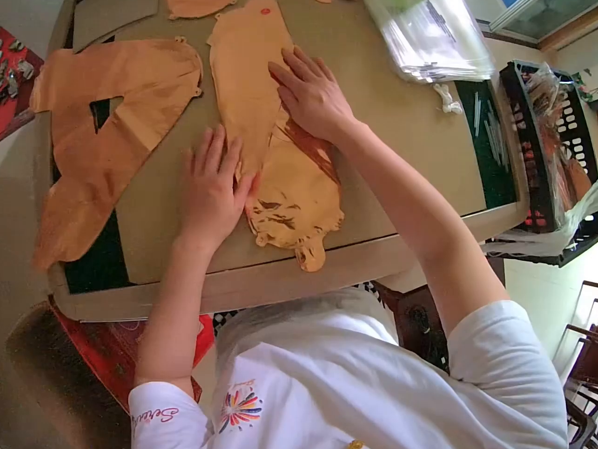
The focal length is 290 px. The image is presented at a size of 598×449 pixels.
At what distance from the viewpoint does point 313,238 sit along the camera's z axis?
387 millimetres

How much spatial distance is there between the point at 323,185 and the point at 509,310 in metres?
0.28

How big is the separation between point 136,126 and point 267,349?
36.0 centimetres

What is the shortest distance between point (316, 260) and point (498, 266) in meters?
0.78

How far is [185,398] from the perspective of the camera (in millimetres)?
255

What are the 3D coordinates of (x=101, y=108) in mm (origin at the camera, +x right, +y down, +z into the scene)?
(-316, -182, 349)

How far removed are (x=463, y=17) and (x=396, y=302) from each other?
81.2 cm

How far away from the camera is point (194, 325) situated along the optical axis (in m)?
0.34

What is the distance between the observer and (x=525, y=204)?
0.45 meters

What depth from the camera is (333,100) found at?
0.36 m

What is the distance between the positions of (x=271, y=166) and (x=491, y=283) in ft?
1.02

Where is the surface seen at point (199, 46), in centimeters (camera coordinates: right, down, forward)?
(-15.6, -27.6, 36.4)

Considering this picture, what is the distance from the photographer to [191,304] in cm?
32.4

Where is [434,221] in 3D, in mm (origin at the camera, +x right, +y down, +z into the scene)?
(150, -3, 295)

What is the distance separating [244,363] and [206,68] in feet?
1.37

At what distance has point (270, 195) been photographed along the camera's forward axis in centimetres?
38.4

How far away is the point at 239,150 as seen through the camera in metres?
0.37

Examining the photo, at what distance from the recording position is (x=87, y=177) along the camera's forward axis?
35.1cm
